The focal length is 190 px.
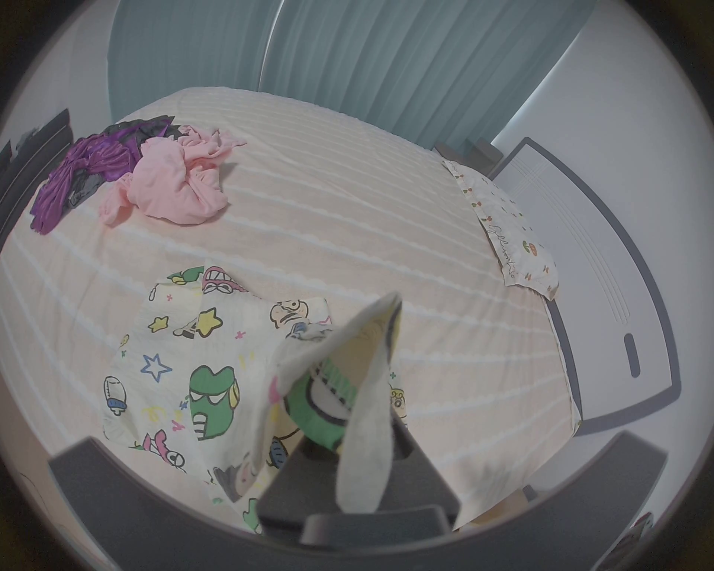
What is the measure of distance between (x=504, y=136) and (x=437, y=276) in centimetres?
146.4

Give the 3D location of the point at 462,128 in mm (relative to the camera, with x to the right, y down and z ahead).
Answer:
(792, -1170, 1067)

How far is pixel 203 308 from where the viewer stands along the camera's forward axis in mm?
127

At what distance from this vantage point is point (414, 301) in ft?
1.035

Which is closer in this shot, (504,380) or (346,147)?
(504,380)

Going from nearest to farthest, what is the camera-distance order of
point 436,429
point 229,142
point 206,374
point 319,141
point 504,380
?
point 206,374
point 436,429
point 504,380
point 229,142
point 319,141

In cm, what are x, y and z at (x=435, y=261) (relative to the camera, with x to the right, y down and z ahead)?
(17.0, -5.0, 39.3)

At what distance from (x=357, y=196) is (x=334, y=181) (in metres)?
0.063

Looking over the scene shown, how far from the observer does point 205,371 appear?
0.111 metres

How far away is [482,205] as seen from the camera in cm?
64.6

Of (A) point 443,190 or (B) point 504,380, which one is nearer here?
(B) point 504,380

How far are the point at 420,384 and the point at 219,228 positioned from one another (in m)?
0.374

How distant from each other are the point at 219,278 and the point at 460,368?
0.357 metres

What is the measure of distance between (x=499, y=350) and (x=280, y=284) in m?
0.438

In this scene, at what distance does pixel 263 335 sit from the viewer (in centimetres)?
13.5

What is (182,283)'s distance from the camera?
171mm

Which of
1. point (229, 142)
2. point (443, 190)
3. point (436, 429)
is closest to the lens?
point (436, 429)

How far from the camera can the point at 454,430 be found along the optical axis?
0.742 feet

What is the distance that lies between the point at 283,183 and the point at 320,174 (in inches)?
3.92

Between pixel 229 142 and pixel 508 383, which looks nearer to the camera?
pixel 508 383

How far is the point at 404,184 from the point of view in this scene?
0.539 metres

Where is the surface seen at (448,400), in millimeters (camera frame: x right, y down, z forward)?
(140, 174, 248)

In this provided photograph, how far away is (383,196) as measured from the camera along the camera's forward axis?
0.451 m
